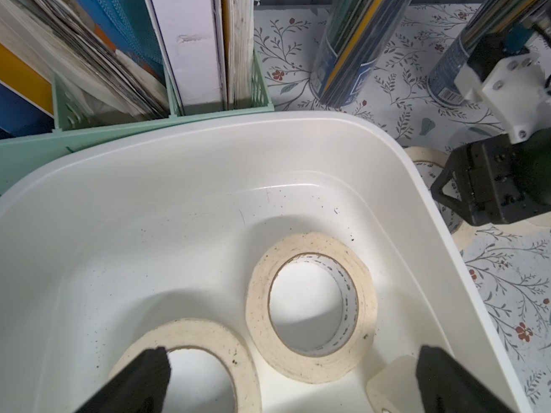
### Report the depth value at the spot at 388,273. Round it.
0.29m

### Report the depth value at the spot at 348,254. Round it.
0.26m

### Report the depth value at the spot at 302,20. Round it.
0.40m

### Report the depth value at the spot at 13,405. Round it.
0.18m

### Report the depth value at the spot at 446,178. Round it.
0.27m

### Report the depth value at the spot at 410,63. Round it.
0.40m

